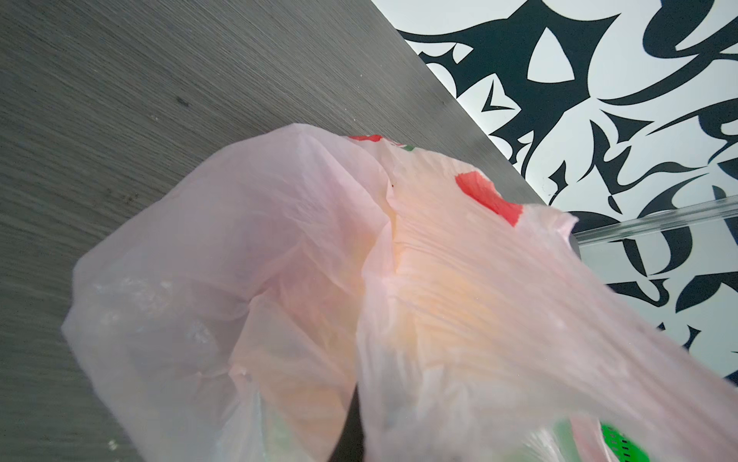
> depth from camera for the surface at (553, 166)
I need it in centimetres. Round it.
66
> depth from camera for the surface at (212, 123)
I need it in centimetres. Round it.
21
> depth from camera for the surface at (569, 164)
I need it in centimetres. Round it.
65
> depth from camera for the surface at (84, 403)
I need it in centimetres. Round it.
13
